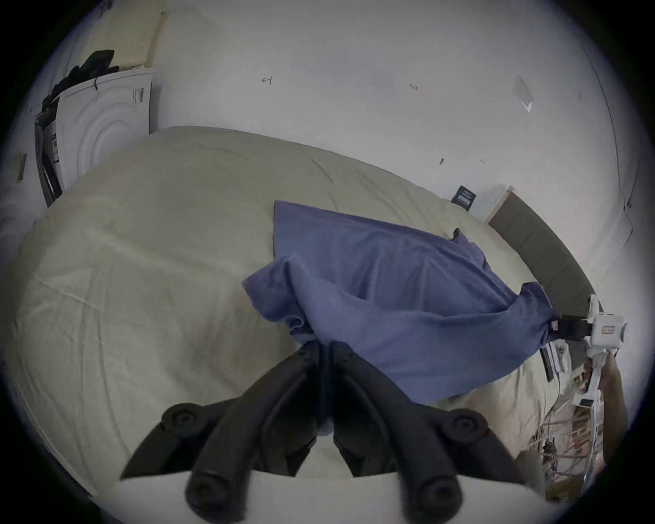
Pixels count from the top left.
Query: I want to know how far pixel [249, 196] is from pixel [284, 190].
Options: 56 mm | 170 mm | 81 mm | 117 mm
Result: 81 mm
Query: I want to know how far pixel [202, 217] is from pixel [353, 387].
Options: 642 mm | 310 mm
Result: 310 mm
Query: I want to know how far pixel [360, 224] is from pixel [477, 279].
Options: 208 mm | 295 mm
Result: 295 mm
Query: Please tell me the depth of pixel [477, 279] as seen from the camera.
Options: 775 mm | 350 mm | 521 mm
Result: 350 mm
Query: Need depth of pixel [289, 168] from the camera.
Options: 714 mm | 486 mm | 330 mm
Result: 486 mm
Query: Looking at this photo, would you say pixel [202, 217] is nearer to the camera than pixel [284, 190]?
Options: No | Yes
Result: Yes
Query: Is it the case that pixel [360, 224] is closer to the camera than pixel [353, 387]?
Options: No | Yes
Result: No
Query: Tell me the distance from the viewpoint to pixel [249, 196].
Options: 498 mm | 335 mm
Result: 335 mm
